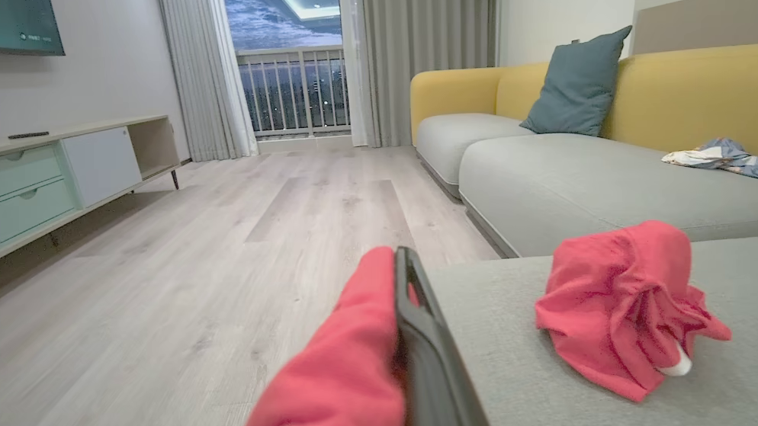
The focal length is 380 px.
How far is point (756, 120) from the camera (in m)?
0.96
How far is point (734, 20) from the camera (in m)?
1.24
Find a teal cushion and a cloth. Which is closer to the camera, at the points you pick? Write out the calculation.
Teal cushion: pixel (569, 110), depth ~ 159.4 cm
Cloth: pixel (620, 305), depth ~ 31.0 cm
Compare the depths: 31.0 < 159.4
Closer: cloth
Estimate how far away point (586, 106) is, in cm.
154.4
